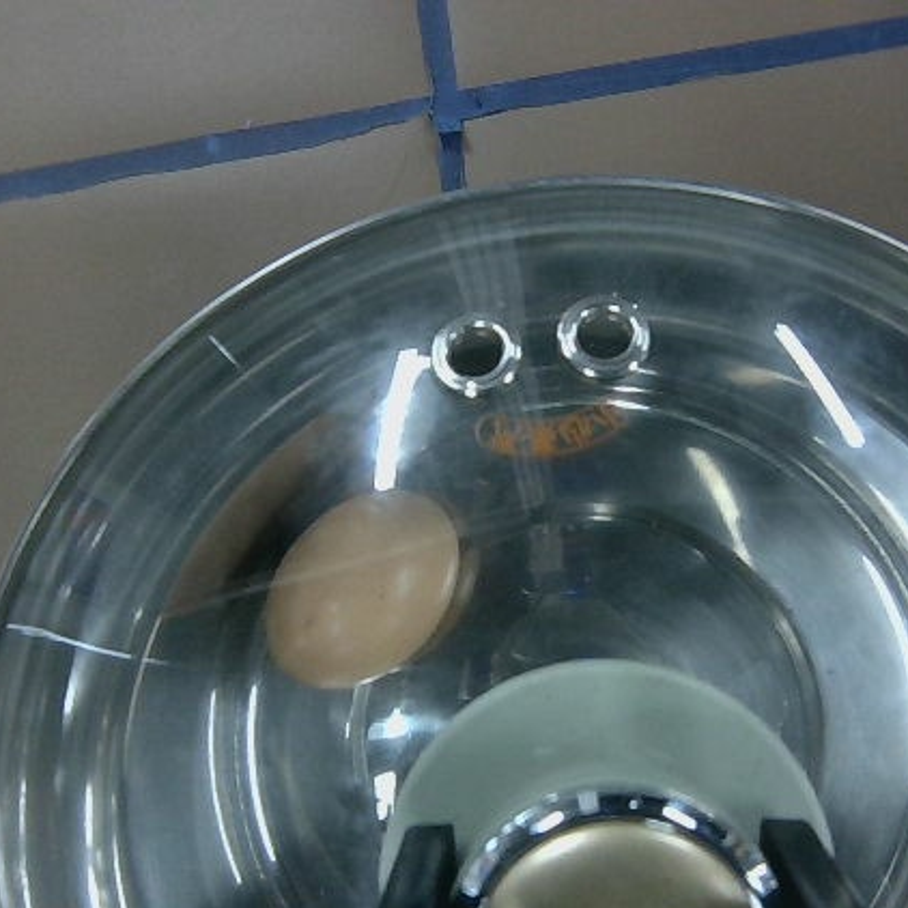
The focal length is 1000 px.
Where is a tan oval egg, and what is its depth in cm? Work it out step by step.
Location: (364, 582)
Endpoints: (296, 679), (430, 500)
Span in pixels = √((430 − 296)² + (679 − 500)²) = 224 px
True span ≈ 5.4 cm
Distance from the camera = focal length × true span / span in pixels = 1000 × 5.4 / 224 = 24.1 cm
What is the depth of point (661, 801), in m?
0.131
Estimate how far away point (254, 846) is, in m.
0.237
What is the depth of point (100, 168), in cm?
33.2
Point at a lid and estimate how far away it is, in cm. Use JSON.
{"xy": [810, 560], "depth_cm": 24.0}
